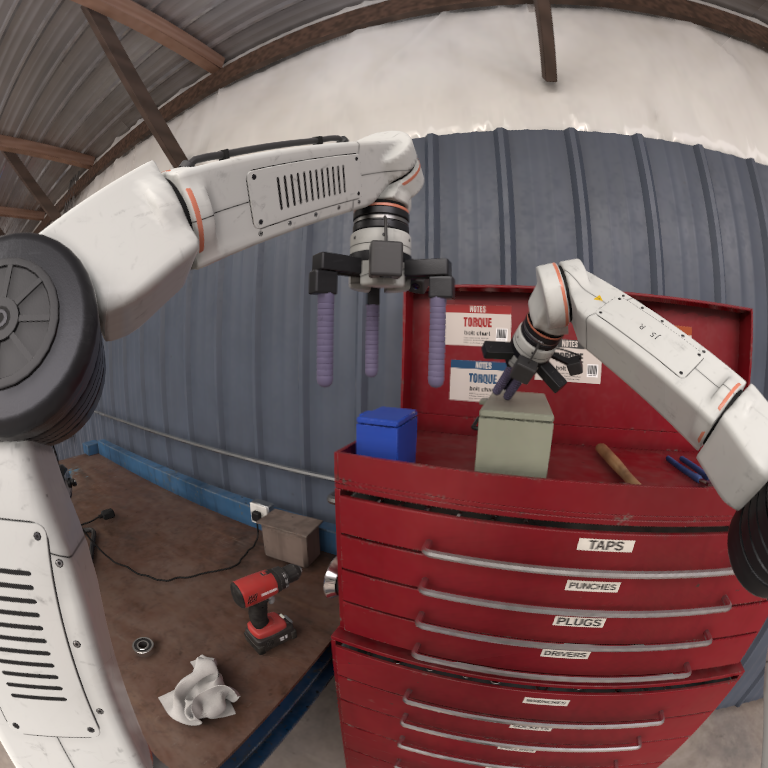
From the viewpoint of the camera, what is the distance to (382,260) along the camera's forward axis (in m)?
0.33

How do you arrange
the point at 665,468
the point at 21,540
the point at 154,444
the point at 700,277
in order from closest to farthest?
1. the point at 21,540
2. the point at 665,468
3. the point at 700,277
4. the point at 154,444

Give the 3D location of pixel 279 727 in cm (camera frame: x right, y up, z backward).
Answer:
(-27.1, -89.0, -59.3)

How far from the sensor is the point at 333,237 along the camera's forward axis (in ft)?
3.78

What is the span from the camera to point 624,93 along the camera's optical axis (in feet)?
2.30

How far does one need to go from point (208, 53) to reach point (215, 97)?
0.993 feet

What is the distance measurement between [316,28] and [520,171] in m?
1.20

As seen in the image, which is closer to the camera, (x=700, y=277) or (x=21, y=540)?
(x=21, y=540)

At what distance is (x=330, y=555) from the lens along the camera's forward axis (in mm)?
1164

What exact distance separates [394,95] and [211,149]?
0.95m

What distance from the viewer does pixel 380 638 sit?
2.091 feet

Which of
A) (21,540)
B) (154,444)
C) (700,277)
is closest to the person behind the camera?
(21,540)

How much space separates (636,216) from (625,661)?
3.685 ft

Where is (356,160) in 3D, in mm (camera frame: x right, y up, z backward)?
(-26, 210, -290)

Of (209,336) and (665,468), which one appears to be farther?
(209,336)

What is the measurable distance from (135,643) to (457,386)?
111.9 cm

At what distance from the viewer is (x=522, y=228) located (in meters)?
0.92

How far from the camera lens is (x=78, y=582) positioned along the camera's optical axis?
10.6cm

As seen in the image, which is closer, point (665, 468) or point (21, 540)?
point (21, 540)

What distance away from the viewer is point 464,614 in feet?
1.83

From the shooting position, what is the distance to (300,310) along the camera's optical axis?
47.55 inches

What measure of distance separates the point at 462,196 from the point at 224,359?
1111 mm

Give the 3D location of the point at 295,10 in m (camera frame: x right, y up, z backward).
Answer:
(-0.430, 1.814, -1.014)
